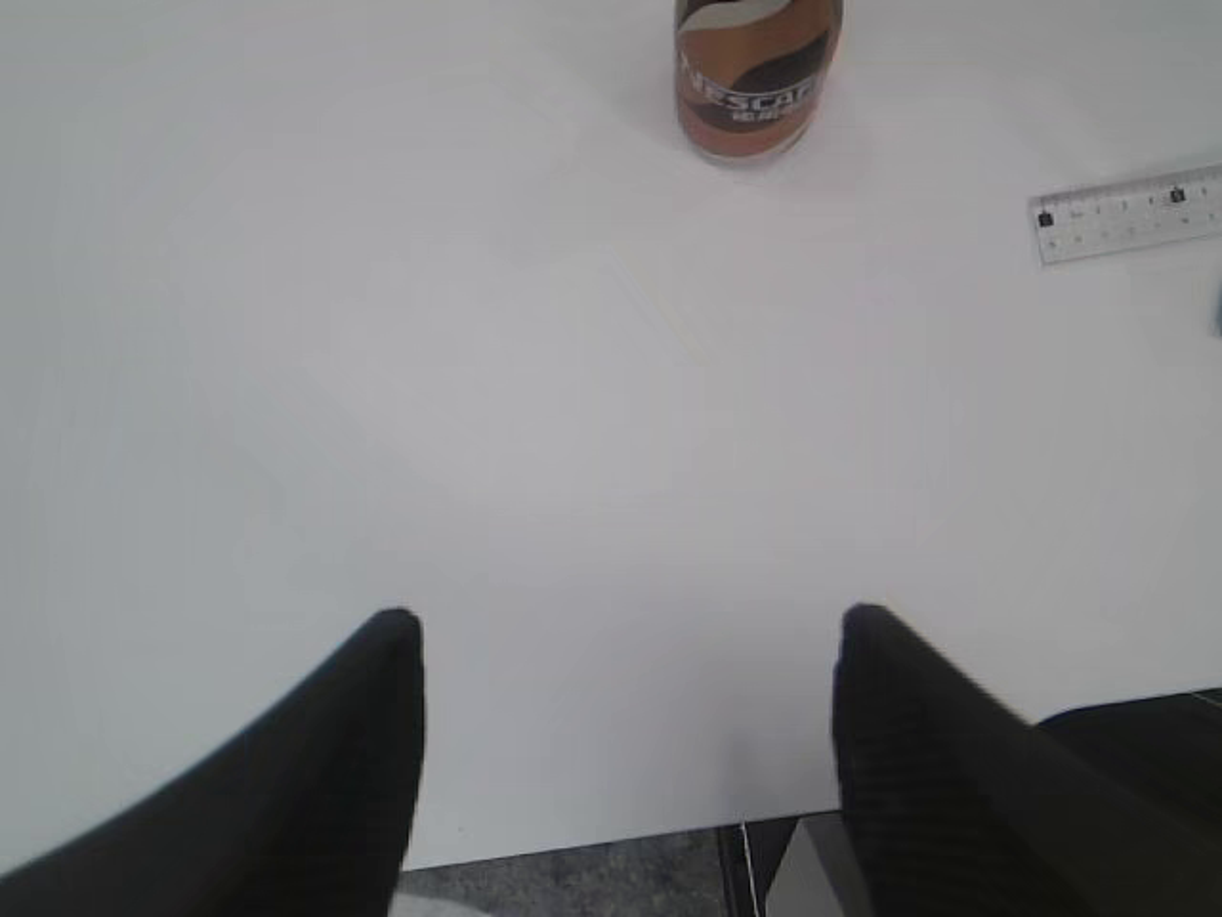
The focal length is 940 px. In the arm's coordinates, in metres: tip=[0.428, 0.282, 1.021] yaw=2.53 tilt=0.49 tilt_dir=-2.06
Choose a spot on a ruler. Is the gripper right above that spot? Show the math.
Ruler: at (1096, 220)
Going straight down, the gripper lands at: (661, 583)
Error right in the image ≈ 0.173 m
Error up in the image ≈ 0.148 m
Image right, in the arm's axes = (cos(yaw), sin(yaw)) = (cos(2.53), sin(2.53)) = (-0.819, 0.574)
Image up, in the arm's axes = (-sin(yaw), cos(yaw)) = (-0.574, -0.819)
Move = error right × image right + error up × image up = 0.173 × (-0.819, 0.574) + 0.148 × (-0.574, -0.819) = (-0.227, -0.022) m
Target = tip + move = (0.428, 0.282) + (-0.227, -0.022) = (0.201, 0.260) m
Length of the move = √((-0.227)² + (-0.022)²) = 0.228 m
Lined up (within 0.02 m)? 0.228 ≥ 0.02, so no
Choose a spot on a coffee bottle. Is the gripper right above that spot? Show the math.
Coffee bottle: at (753, 58)
Going straight down, the gripper lands at: (661, 583)
Error right in the image ≈ 0.029 m
Error up in the image ≈ 0.174 m
Image right, in the arm's axes = (cos(yaw), sin(yaw)) = (cos(2.53), sin(2.53)) = (-0.819, 0.574)
Image up, in the arm's axes = (-sin(yaw), cos(yaw)) = (-0.574, -0.819)
Move = error right × image right + error up × image up = 0.029 × (-0.819, 0.574) + 0.174 × (-0.574, -0.819) = (-0.124, -0.126) m
Target = tip + move = (0.428, 0.282) + (-0.124, -0.126) = (0.304, 0.156) m
Length of the move = √((-0.124)² + (-0.126)²) = 0.177 m
Lined up (within 0.02 m)? 0.177 ≥ 0.02, so no
